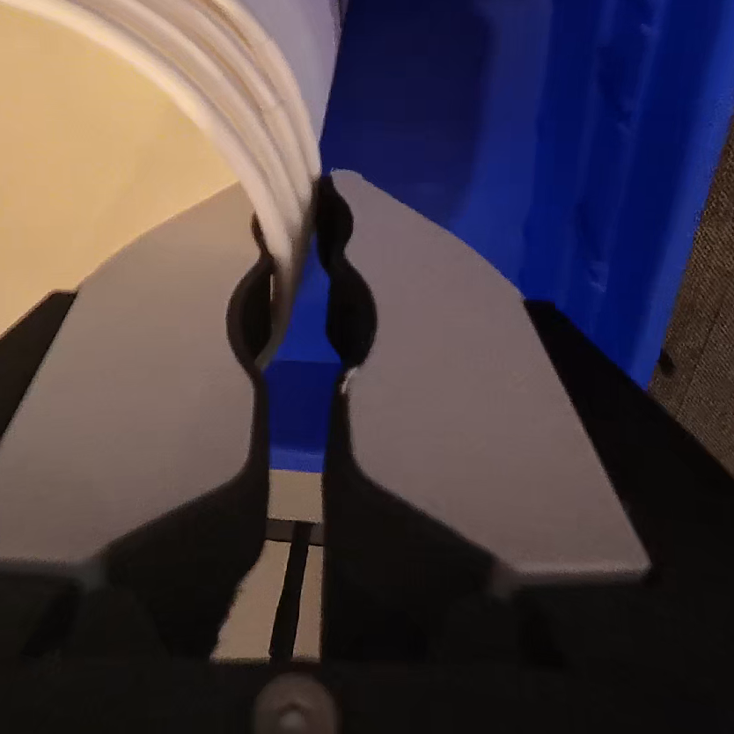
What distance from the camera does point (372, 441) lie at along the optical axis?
7.8 cm

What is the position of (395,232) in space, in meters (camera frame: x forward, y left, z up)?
(0.107, -0.004, 0.021)

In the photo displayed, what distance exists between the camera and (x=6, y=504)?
0.068m

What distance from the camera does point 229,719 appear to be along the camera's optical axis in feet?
0.178

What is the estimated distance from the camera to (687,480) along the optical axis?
0.078 metres

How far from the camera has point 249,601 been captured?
6.045 feet

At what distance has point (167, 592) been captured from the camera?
72mm

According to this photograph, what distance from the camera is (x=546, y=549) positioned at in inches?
2.80

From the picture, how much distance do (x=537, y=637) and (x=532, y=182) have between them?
211mm

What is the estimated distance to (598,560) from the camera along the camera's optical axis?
0.232ft

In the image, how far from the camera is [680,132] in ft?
0.435

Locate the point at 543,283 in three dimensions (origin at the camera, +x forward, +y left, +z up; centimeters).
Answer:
(25.0, -6.0, 3.1)

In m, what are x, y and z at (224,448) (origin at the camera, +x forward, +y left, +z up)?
(0.075, 0.015, -0.008)
